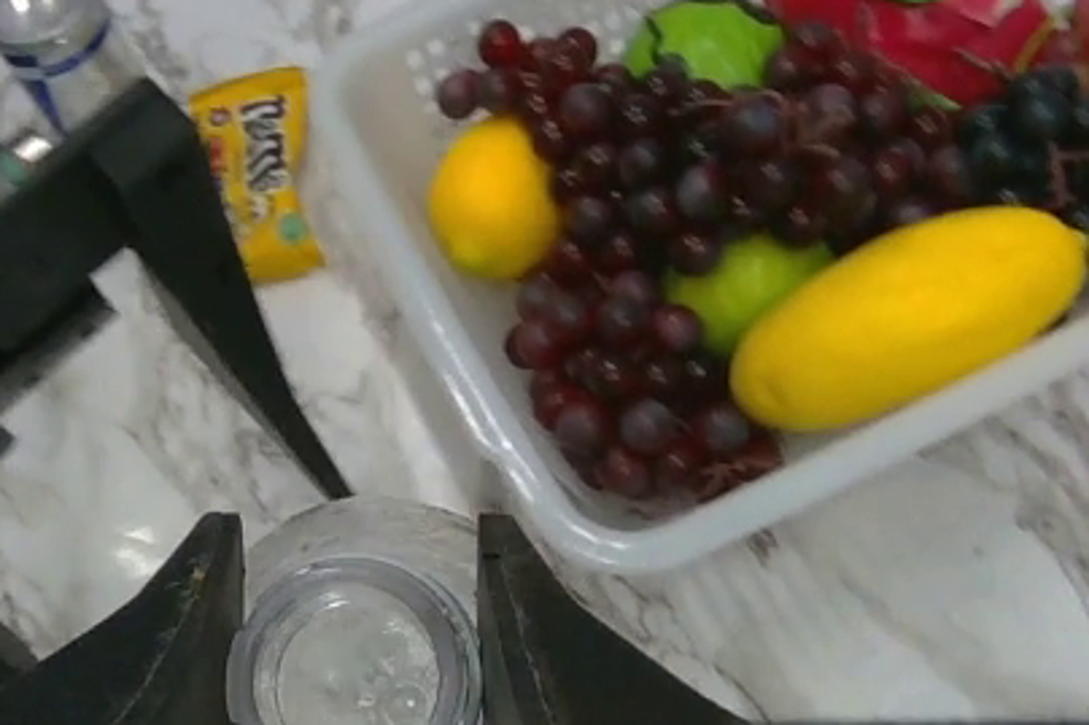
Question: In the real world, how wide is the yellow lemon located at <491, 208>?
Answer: 5.4 centimetres.

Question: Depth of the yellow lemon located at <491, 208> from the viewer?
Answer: 44.7 centimetres.

